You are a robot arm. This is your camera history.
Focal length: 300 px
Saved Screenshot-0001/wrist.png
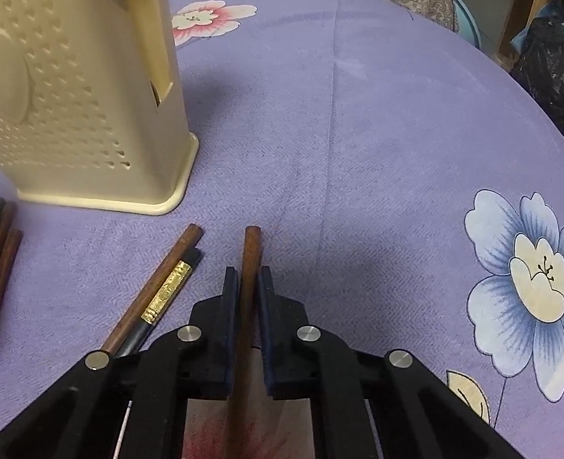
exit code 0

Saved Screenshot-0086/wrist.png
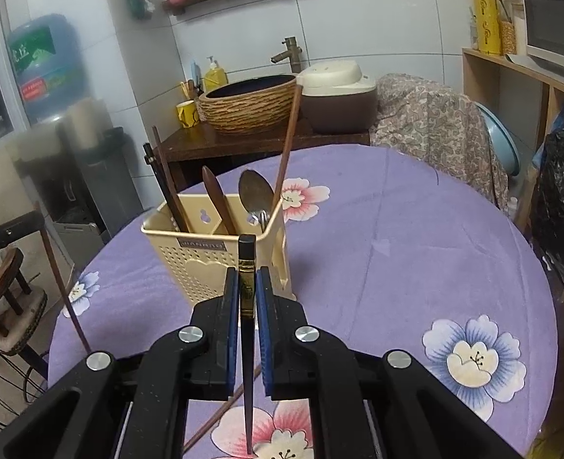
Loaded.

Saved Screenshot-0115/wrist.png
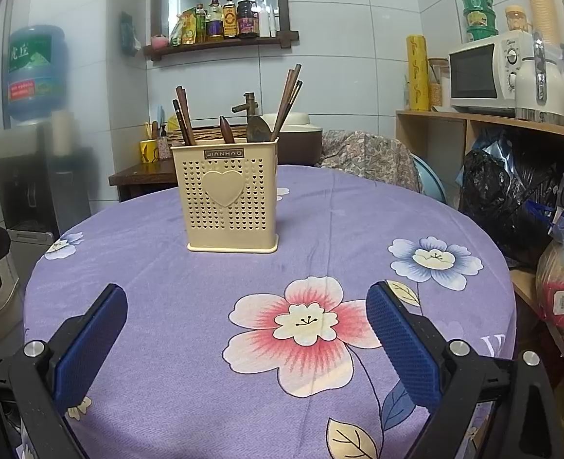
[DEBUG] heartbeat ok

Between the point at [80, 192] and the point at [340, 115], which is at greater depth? The point at [340, 115]
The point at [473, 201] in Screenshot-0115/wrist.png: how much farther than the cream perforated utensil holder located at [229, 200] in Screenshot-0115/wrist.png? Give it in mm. 341 mm
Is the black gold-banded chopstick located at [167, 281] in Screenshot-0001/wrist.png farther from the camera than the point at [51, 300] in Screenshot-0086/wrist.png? No
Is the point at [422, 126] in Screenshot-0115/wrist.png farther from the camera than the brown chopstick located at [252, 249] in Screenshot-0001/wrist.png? Yes
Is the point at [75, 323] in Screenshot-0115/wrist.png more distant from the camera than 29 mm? Yes
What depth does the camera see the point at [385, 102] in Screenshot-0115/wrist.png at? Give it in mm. 1368 mm
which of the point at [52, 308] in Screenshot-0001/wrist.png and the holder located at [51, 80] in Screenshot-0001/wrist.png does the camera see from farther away The point at [52, 308] in Screenshot-0001/wrist.png
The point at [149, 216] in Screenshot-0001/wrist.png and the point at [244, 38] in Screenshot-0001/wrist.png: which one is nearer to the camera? The point at [149, 216] in Screenshot-0001/wrist.png
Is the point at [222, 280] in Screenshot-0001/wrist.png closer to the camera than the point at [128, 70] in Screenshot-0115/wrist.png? Yes
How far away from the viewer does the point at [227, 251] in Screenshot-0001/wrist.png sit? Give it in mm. 140 mm
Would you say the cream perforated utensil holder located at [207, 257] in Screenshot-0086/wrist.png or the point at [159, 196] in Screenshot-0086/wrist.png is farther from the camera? The point at [159, 196] in Screenshot-0086/wrist.png
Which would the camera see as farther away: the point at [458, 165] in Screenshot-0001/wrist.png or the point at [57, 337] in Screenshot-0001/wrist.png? The point at [458, 165] in Screenshot-0001/wrist.png
